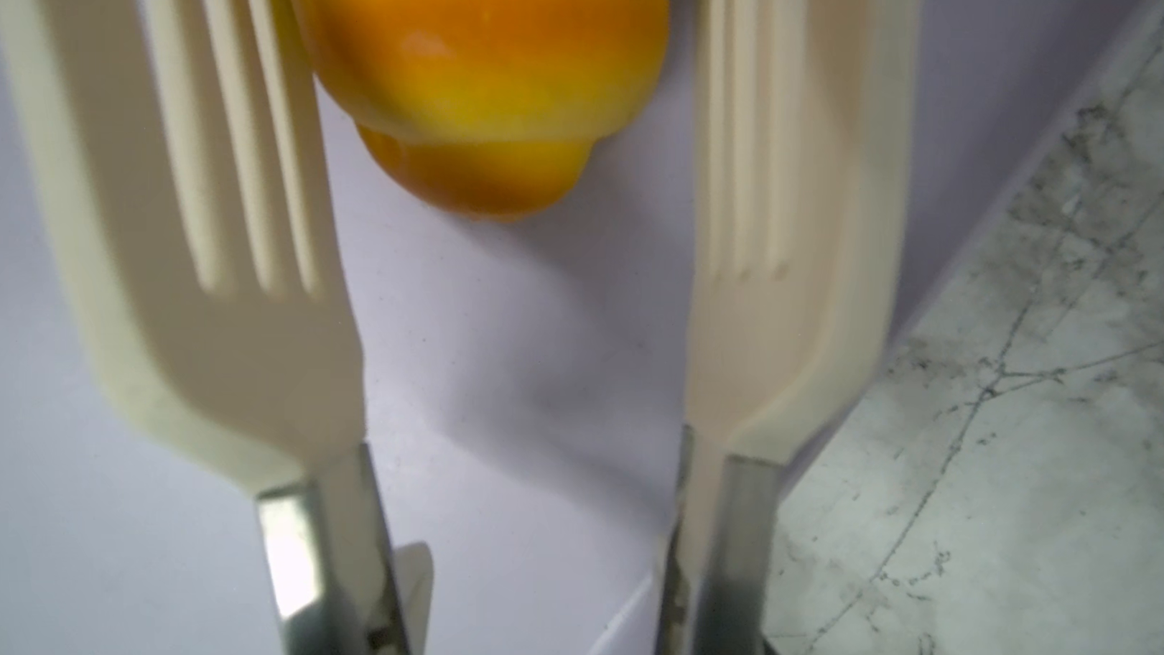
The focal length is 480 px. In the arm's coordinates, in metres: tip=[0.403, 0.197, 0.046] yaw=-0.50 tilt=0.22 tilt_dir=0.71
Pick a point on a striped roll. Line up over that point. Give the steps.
Striped roll: pixel (490, 39)
Where the gripper would land: (536, 489)
Gap right in the image ≈ -0.009 m
Gap up in the image ≈ 0.087 m
Image right, in the arm's axes = (cos(yaw), sin(yaw)) = (cos(-0.50), sin(-0.50)) = (0.878, -0.479)
Image up, in the arm's axes = (-sin(yaw), cos(yaw)) = (0.479, 0.878)
Move = gap right * image right + gap up * image up = -0.009 * (0.878, -0.479) + 0.087 * (0.479, 0.878) = (0.034, 0.081) m
New position = tip + move = (0.403, 0.197) + (0.034, 0.081) = (0.437, 0.278) m
Distance to move = sqrt(0.034^2 + 0.081^2) = 0.088 m
Lined up before the move (within 0.02 m)? 0.088 >= 0.02, so no
